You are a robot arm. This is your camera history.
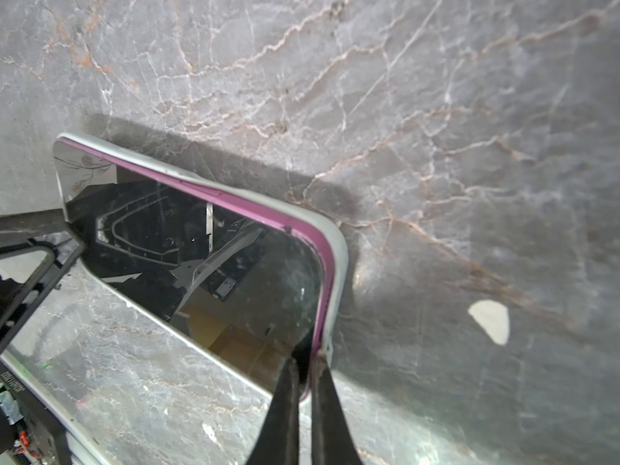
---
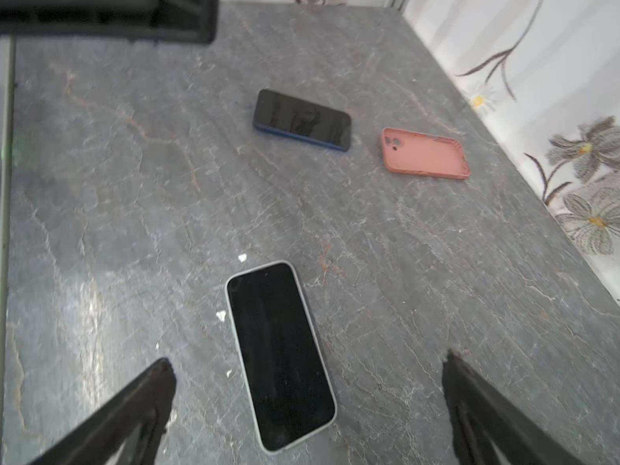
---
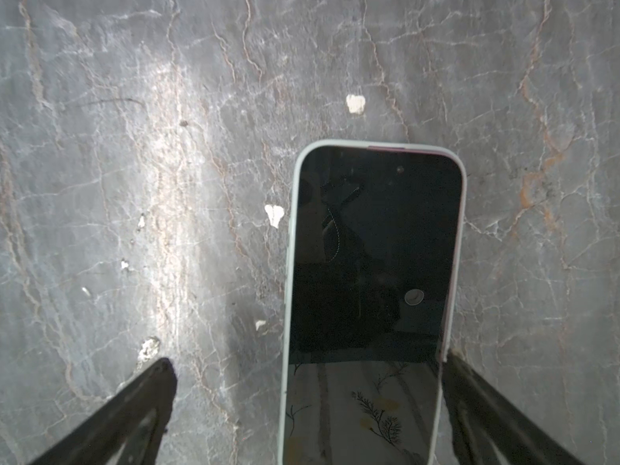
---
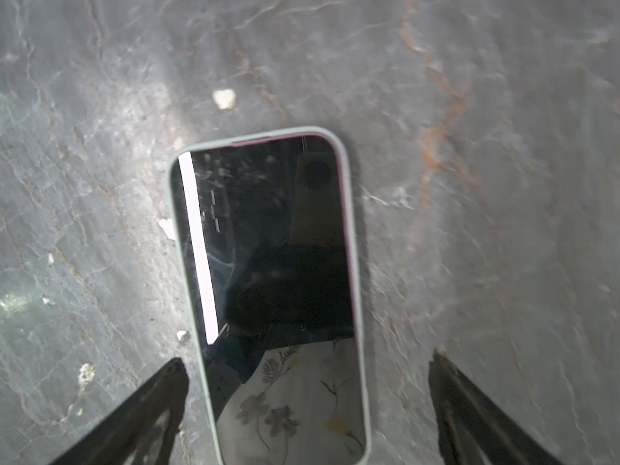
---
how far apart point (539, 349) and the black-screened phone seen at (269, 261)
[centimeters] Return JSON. {"value_cm": 13.7}
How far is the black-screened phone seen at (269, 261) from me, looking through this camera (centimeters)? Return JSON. {"value_cm": 11.6}
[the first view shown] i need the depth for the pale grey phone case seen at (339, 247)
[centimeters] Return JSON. {"value_cm": 8.8}
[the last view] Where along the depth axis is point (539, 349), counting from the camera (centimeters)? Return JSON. {"value_cm": 13.6}
